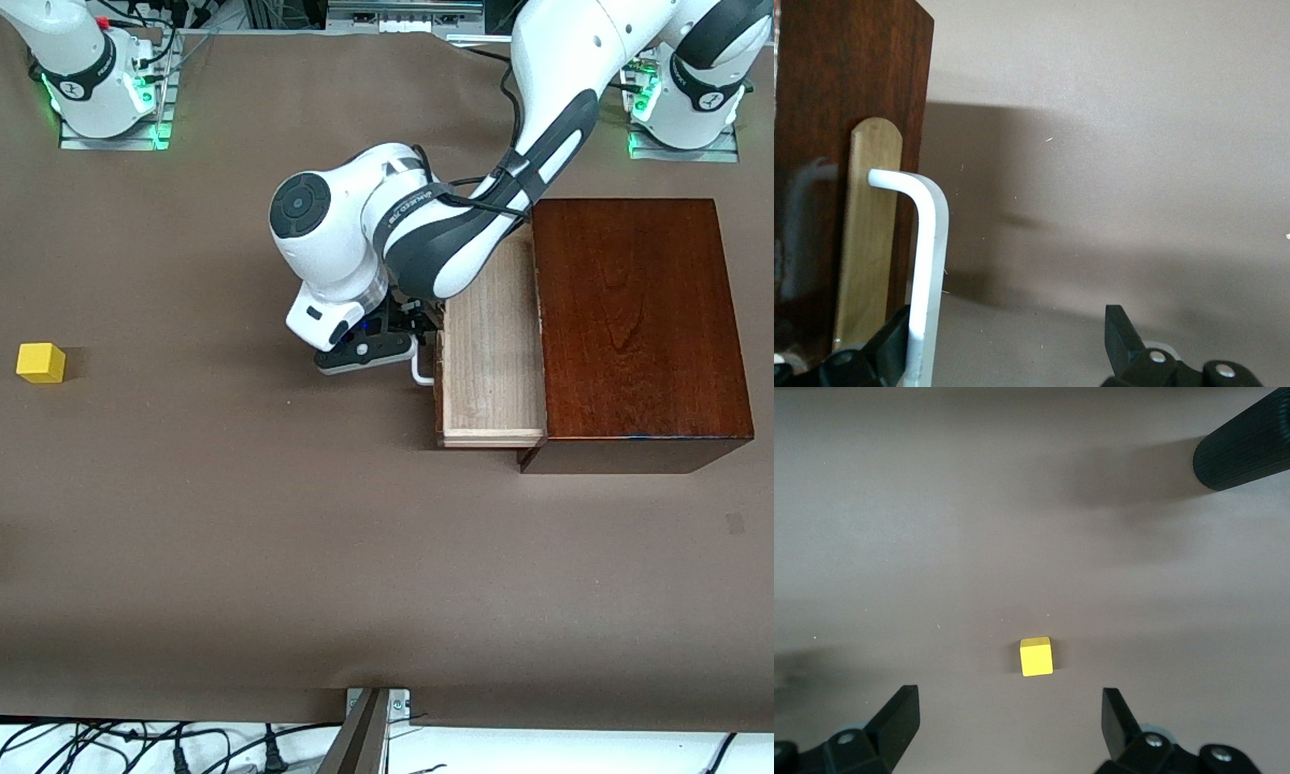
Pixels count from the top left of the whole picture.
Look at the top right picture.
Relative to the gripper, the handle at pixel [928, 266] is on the left.
